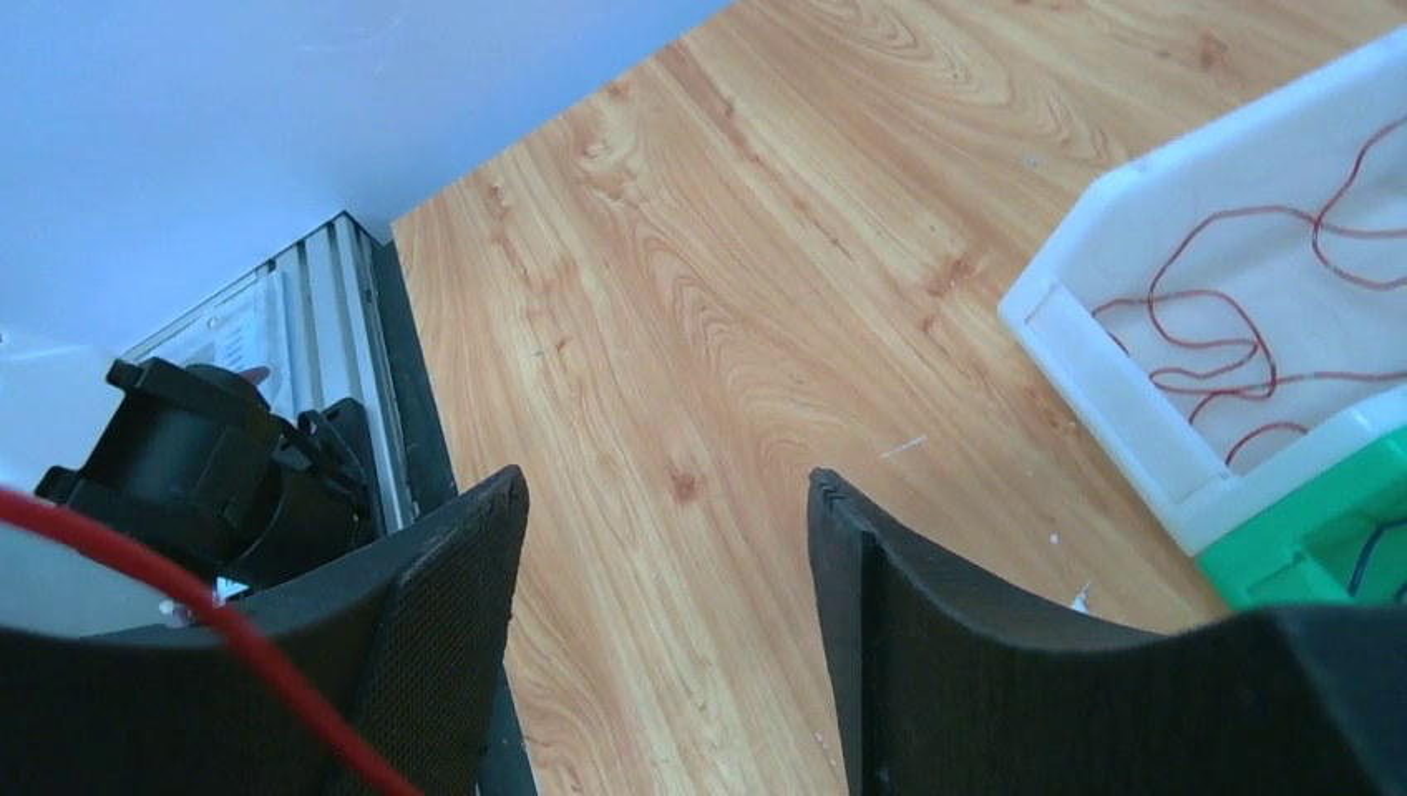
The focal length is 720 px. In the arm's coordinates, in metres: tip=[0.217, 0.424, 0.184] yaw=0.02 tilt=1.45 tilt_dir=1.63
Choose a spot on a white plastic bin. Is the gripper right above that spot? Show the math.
White plastic bin: at (1268, 158)
Going straight down, the gripper lands at: (824, 665)
Gap right in the image ≈ 0.192 m
Gap up in the image ≈ 0.151 m
Image right, in the arm's axes = (cos(yaw), sin(yaw)) = (cos(0.02), sin(0.02)) = (1.000, 0.020)
Image up, in the arm's axes = (-sin(yaw), cos(yaw)) = (-0.020, 1.000)
Move = gap right · image right + gap up · image up = 0.192 · (1.000, 0.020) + 0.151 · (-0.020, 1.000) = (0.189, 0.155) m
Goal = tip + move = (0.217, 0.424) + (0.189, 0.155) = (0.406, 0.579) m
Length of the move = √(0.189² + 0.155²) = 0.244 m
Lined up (within 0.02 m)? 0.244 ≥ 0.02, so no
